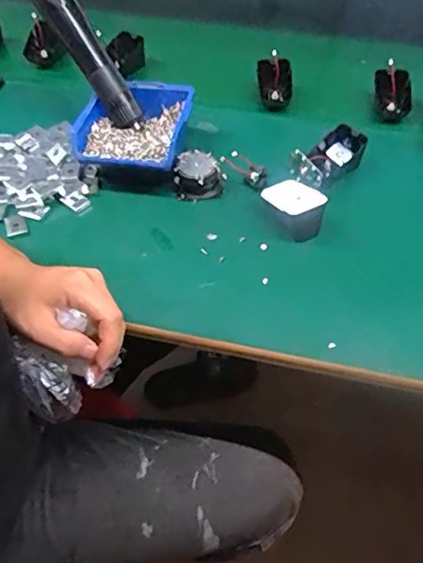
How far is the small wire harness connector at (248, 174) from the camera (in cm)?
58.5
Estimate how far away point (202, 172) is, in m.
0.561
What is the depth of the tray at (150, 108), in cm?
58.7
